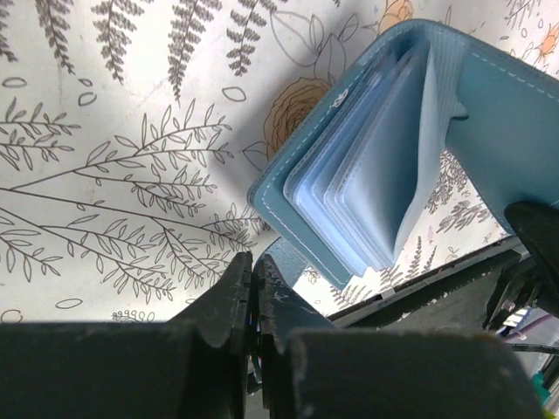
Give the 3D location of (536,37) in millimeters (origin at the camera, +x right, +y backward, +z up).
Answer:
(146, -221, 98)

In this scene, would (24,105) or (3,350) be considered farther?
(24,105)

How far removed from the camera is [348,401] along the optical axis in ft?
0.098

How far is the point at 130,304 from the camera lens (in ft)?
0.447

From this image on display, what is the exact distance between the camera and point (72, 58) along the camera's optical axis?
3.70 inches

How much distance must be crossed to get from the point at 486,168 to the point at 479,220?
133mm

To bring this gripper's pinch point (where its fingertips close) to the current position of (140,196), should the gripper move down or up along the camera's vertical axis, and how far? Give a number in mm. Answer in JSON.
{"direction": "up", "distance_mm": 24}

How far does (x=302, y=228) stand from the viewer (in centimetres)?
14.3

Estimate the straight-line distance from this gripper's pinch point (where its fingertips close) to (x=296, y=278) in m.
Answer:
0.038

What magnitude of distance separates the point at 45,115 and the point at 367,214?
0.102 m

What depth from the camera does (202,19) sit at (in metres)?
0.109

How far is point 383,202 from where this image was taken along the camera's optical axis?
135mm

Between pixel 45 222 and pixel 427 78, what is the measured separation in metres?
0.129

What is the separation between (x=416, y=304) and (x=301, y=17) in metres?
0.231

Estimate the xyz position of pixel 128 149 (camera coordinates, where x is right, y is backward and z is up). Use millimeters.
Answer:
(-46, -112, 18)

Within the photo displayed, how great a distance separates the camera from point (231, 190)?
14.1 cm

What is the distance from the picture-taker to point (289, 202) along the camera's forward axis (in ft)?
0.429

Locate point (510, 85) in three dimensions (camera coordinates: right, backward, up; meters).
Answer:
(0.076, -0.127, 0.041)

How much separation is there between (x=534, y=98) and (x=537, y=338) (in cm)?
55.8

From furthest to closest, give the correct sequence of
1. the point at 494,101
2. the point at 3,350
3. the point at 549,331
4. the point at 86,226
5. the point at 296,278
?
the point at 549,331 > the point at 296,278 > the point at 494,101 > the point at 86,226 > the point at 3,350

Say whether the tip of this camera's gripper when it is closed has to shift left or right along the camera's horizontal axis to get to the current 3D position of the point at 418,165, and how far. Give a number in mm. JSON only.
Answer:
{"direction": "right", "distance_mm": 61}

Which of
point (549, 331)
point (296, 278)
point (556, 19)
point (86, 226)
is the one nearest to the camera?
point (86, 226)

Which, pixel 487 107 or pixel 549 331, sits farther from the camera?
pixel 549 331

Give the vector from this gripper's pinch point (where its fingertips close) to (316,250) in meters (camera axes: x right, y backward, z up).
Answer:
(0.025, -0.006, 0.003)

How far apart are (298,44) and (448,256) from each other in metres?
0.211

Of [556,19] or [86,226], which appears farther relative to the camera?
[556,19]

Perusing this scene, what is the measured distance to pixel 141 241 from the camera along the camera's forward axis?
0.420ft
